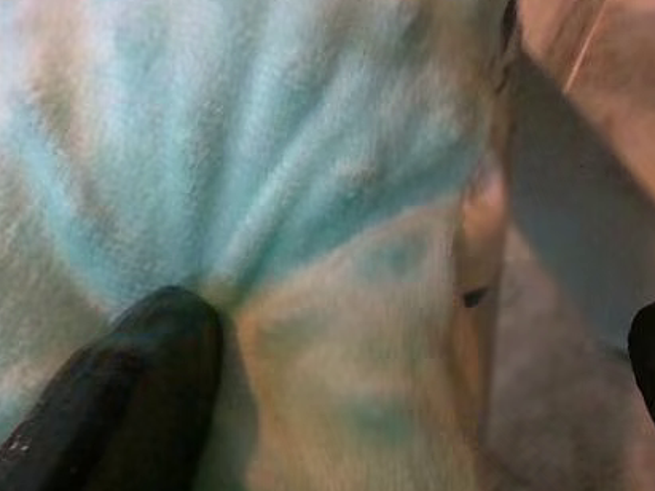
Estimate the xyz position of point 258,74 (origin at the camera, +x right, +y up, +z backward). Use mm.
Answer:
(-11, 27, -105)

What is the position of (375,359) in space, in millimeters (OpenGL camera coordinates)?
(7, -16, -90)

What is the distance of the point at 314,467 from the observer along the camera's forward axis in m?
0.086

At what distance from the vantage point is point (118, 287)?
0.341 feet

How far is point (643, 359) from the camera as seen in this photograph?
3.73 inches

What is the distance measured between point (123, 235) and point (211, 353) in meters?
0.024

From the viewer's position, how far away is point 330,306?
0.099 metres

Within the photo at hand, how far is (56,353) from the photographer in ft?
0.315

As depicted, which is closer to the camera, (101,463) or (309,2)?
(101,463)

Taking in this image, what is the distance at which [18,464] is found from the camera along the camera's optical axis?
6.3cm

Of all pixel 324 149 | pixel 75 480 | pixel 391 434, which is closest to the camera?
pixel 75 480

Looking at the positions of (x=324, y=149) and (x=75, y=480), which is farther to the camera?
(x=324, y=149)

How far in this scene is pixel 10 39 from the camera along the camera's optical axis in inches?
4.63

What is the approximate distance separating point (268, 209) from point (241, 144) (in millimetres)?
11

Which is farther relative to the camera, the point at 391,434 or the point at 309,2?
the point at 309,2

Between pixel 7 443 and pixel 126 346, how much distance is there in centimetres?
1.9

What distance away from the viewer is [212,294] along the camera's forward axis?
0.349 feet

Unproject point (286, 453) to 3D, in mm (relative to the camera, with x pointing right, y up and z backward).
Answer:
(-6, -29, -90)

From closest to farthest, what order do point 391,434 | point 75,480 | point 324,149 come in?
point 75,480 → point 391,434 → point 324,149

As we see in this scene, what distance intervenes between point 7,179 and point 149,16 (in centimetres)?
3.4

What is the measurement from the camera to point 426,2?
0.357 ft

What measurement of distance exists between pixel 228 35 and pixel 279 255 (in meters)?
0.036
